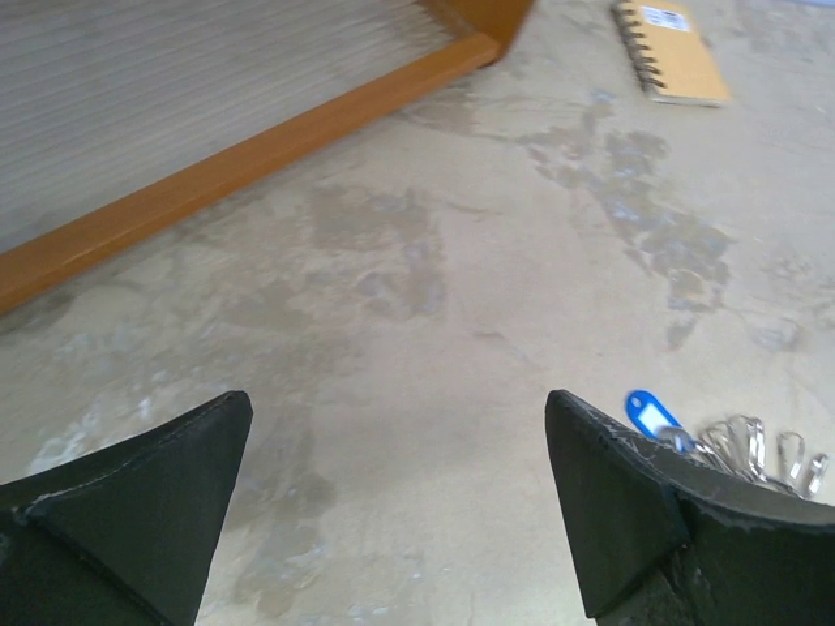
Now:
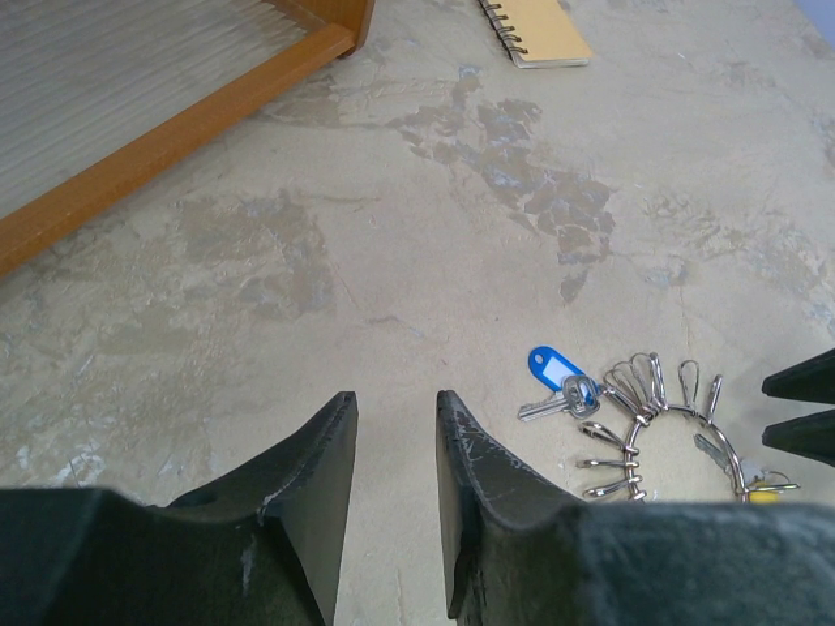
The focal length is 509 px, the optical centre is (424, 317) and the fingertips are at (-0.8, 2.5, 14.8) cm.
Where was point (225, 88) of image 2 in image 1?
[371, 83]
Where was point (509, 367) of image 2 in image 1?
[606, 405]
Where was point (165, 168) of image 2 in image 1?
[306, 153]
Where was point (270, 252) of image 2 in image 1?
[390, 249]
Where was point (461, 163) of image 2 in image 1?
[583, 190]
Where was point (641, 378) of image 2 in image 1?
[739, 442]
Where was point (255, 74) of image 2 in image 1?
[400, 74]
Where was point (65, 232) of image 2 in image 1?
[213, 201]
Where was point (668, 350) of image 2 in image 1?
[770, 417]
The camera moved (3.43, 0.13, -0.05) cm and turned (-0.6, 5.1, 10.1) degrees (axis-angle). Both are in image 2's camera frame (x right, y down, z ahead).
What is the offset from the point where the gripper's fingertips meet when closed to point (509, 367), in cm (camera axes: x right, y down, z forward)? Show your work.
In image 1: (606, 405)
Lens distortion: small
With the camera's turn undone = (606, 405) rotated by (0.6, -5.1, -10.1) degrees = (568, 369)
Disparity in x = 568 - 509 = 59 px
Pixels from centre = 568 - 424 = 144 px
Depth = (focal length · move right - pixels from centre · move ahead) / disparity = (509 · 3.43 - 144 · (-0.05)) / 59 = (1745.87 - (-7.2)) / 59 = 1753.07 / 59 = 29.7 cm
Right of the camera = (x - centre x) · depth / focal length = (509 - 424) · 29.7 / 509 = 5.0 cm
Down from the camera = (y - centre y) · depth / focal length = (367 - 317) · 29.7 / 509 = 2.9 cm
Offset = (right, down, depth) - fingertips = (5.0, 2.9, 29.7) - (-0.8, 2.5, 14.8) = (5.8, 0.4, 14.9) cm
Is that point where the fingertips would close? no
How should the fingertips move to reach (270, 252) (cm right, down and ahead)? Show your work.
In image 1: (390, 249)
Lens distortion: small
With the camera's turn undone = (390, 249) rotated by (0.6, -5.1, -10.1) degrees = (332, 254)
Disparity in x = 332 - 270 = 62 px
Pixels from centre = 332 - 424 = -92 px
Depth = (focal length · move right - pixels from centre · move ahead) / disparity = (509 · 3.43 - (-92) · (-0.05)) / 62 = (1745.87 - 4.6) / 62 = 1741.27 / 62 = 28.1 cm
Right of the camera = (x - centre x) · depth / focal length = (270 - 424) · 28.1 / 509 = -8.5 cm
Down from the camera = (y - centre y) · depth / focal length = (252 - 317) · 28.1 / 509 = -3.6 cm
Offset = (right, down, depth) - fingertips = (-8.5, -3.6, 28.1) - (-0.8, 2.5, 14.8) = (-7.7, -6.1, 13.3) cm
Is that point where the fingertips would close? no
